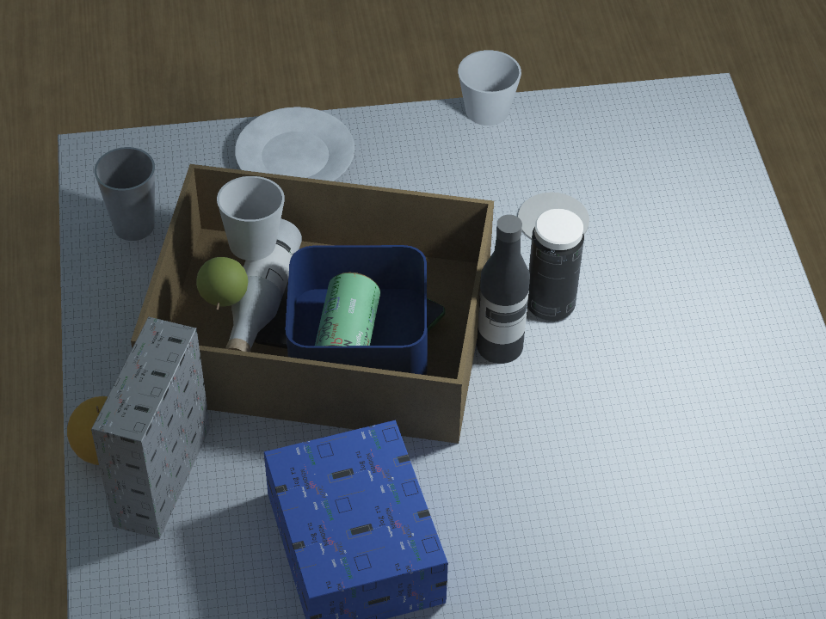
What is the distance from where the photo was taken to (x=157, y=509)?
2.013 m

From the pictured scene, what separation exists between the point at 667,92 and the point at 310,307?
669 millimetres

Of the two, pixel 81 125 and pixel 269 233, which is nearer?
pixel 269 233

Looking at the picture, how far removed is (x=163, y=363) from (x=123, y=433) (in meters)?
0.104

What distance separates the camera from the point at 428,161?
2453 mm

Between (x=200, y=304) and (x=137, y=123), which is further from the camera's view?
(x=137, y=123)

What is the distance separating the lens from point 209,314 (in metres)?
2.267

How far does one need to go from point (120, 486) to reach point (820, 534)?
0.822 meters

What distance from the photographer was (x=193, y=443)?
6.877 feet

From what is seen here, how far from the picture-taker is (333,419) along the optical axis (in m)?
2.147

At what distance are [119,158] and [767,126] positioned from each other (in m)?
1.868

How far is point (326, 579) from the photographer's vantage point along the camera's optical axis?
75.50 inches

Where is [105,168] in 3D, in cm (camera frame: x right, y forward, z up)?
(-40.7, 230.9, 18.6)

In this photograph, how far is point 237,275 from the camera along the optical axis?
2.148 metres

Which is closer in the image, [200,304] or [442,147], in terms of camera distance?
[200,304]

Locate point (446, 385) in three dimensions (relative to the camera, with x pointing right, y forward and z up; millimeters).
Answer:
(40, 2058, -90)

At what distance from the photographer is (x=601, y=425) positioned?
85.18 inches

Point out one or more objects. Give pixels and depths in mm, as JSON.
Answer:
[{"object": "cup", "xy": [251, 216], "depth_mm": 2251}, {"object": "bottle", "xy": [263, 289], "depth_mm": 2192}]
